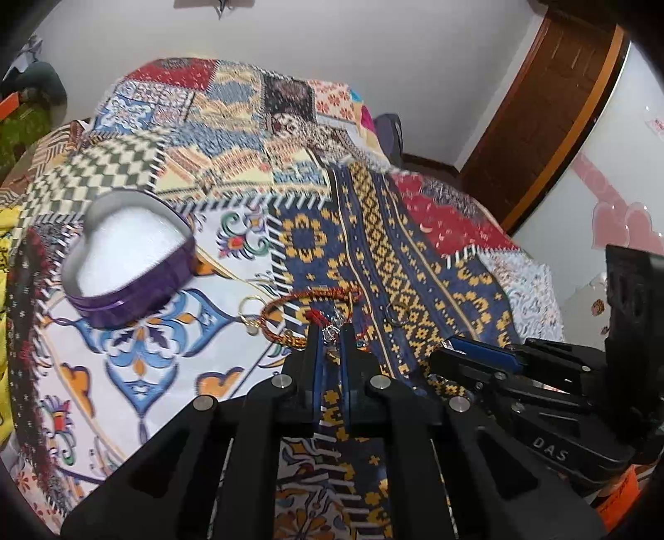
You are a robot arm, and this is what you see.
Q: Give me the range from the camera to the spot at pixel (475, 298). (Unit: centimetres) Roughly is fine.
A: 19 centimetres or so.
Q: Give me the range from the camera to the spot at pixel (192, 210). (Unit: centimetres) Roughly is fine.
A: Roughly 19 centimetres from the viewpoint.
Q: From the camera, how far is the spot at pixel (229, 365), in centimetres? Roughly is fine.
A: Somewhere near 13 centimetres.
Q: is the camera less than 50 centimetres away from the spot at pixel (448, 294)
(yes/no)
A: Yes
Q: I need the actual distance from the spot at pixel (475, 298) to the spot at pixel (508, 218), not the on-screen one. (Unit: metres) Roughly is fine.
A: About 1.15 metres.
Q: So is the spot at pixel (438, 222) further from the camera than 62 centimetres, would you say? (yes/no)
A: No
